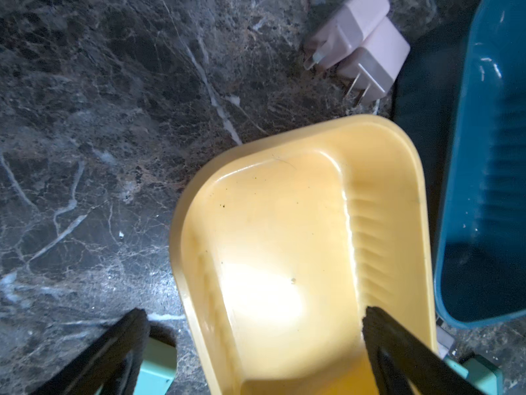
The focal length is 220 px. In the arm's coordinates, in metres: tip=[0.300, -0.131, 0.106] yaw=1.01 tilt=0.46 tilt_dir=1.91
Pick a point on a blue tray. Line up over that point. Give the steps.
Blue tray: pixel (488, 73)
Going straight down, the gripper lands at: (220, 247)
Offset right in the picture ≈ 0.280 m
Offset up in the picture ≈ 0.150 m
Picture right, in the arm's axes = (cos(yaw), sin(yaw)) = (cos(1.01), sin(1.01)) = (0.532, 0.847)
Picture up, in the arm's axes = (-sin(yaw), cos(yaw)) = (-0.847, 0.532)
Move = offset right * picture right + offset up * picture up = 0.280 * (0.532, 0.847) + 0.150 * (-0.847, 0.532) = (0.022, 0.317) m
Goal = tip + move = (0.300, -0.131) + (0.022, 0.317) = (0.322, 0.186) m
Distance to move = sqrt(0.022^2 + 0.317^2) = 0.318 m
Lined up to begin with (within 0.02 m)? 0.318 >= 0.02, so no
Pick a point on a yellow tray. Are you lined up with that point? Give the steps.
Yellow tray: pixel (300, 229)
Going straight down, the gripper lands at: (220, 247)
Offset right in the picture ≈ 0.070 m
Offset up in the picture ≈ 0.009 m
Picture right, in the arm's axes = (cos(yaw), sin(yaw)) = (cos(1.01), sin(1.01)) = (0.532, 0.847)
Picture up, in the arm's axes = (-sin(yaw), cos(yaw)) = (-0.847, 0.532)
Move = offset right * picture right + offset up * picture up = 0.070 * (0.532, 0.847) + 0.009 * (-0.847, 0.532) = (0.030, 0.064) m
Goal = tip + move = (0.300, -0.131) + (0.030, 0.064) = (0.330, -0.067) m
Distance to move = sqrt(0.030^2 + 0.064^2) = 0.071 m
Lined up (within 0.02 m)? 0.071 >= 0.02, so no
